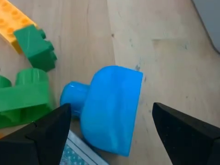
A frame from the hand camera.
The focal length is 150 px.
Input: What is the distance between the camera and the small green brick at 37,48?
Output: Approximately 11.7cm
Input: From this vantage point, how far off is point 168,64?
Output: Approximately 16.7cm
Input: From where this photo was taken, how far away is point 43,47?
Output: Approximately 11.8cm
